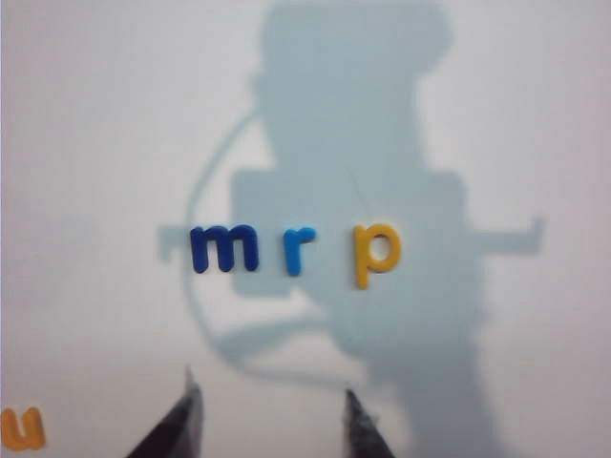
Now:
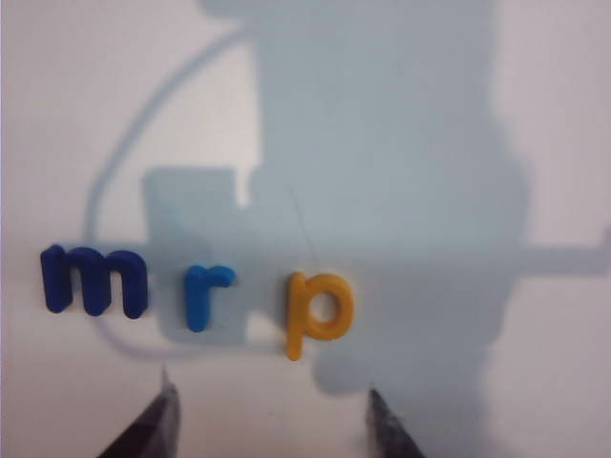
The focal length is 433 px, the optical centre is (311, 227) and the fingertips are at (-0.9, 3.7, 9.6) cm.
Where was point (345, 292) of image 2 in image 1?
[393, 233]
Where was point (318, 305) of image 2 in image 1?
[375, 246]
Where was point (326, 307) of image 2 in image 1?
[381, 247]
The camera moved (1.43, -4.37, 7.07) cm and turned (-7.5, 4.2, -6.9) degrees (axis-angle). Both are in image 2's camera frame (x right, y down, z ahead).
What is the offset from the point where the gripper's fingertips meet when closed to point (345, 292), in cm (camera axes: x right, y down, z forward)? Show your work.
Match in image 1: (393, 233)
Lens distortion: small
Corrected for the turn = (393, 233) rotated by (7.5, -4.2, 6.9) degrees = (363, 184)
Parallax in y = 184 - 292 = -108 px
Pixels from centre = 184 - 227 = -43 px
Depth = (focal length * move down - pixels from centre * move ahead) / parallax = (433 * (-4.37) - (-43) * 7.07) / (-108) = (-1892.21 - (-304.01)) / (-108) = -1588.2 / (-108) = 14.7 cm
Right of the camera = (x - centre x) * depth / focal length = (345 - 311) * 14.7 / 433 = 1.2 cm
Down from the camera = (y - centre y) * depth / focal length = (292 - 227) * 14.7 / 433 = 2.2 cm
From the fingertips = (right, down, depth) - fingertips = (1.2, 2.2, 14.7) - (-0.9, 3.7, 9.6) = (2.1, -1.5, 5.1) cm
Between the fingers? no
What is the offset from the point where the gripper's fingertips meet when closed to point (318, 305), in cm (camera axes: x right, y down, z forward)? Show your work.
Match in image 1: (375, 246)
Lens distortion: small
Corrected for the turn = (375, 246) rotated by (7.5, -4.2, 6.9) degrees = (344, 195)
Parallax in y = 195 - 305 = -110 px
Pixels from centre = 195 - 227 = -32 px
Depth = (focal length * move down - pixels from centre * move ahead) / parallax = (433 * (-4.37) - (-32) * 7.07) / (-110) = (-1892.21 - (-226.24)) / (-110) = -1665.97 / (-110) = 15.1 cm
Right of the camera = (x - centre x) * depth / focal length = (318 - 311) * 15.1 / 433 = 0.2 cm
Down from the camera = (y - centre y) * depth / focal length = (305 - 227) * 15.1 / 433 = 2.7 cm
From the fingertips = (right, down, depth) - fingertips = (0.2, 2.7, 15.1) - (-0.9, 3.7, 9.6) = (1.1, -1.0, 5.5) cm
Between the fingers? no
